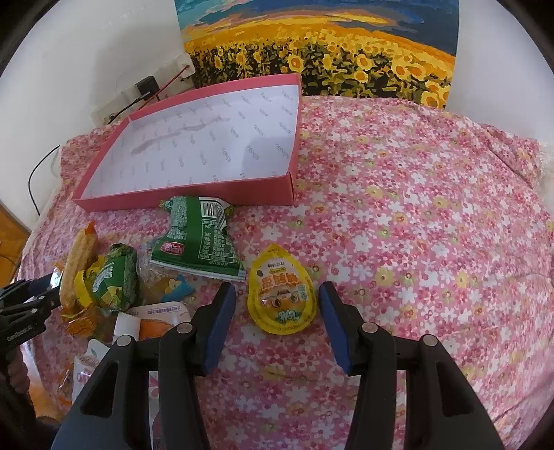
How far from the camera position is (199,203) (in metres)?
0.127

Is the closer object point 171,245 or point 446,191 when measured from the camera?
point 171,245

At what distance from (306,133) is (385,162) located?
0.271 ft

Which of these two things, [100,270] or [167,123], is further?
[167,123]

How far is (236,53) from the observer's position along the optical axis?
0.897 ft

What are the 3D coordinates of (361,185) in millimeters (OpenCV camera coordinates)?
(66, -36, 155)

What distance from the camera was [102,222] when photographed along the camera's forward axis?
0.594 ft

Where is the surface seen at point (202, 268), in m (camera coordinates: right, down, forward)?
(-0.044, 0.021, 0.117)

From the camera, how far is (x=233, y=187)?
137 millimetres

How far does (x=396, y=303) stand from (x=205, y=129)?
0.252 m

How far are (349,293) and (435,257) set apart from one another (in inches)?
2.66

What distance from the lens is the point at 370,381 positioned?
1.86 inches

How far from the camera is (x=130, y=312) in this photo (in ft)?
0.346

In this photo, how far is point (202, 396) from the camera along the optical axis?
92 mm

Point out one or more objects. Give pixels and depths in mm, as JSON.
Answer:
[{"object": "yellow drop-shaped jelly cup", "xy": [280, 294], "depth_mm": 104}, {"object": "green packet", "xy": [197, 239], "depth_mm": 113}]

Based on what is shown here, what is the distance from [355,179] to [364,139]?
2.28 inches

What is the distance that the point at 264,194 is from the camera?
142 millimetres

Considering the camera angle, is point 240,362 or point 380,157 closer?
point 240,362
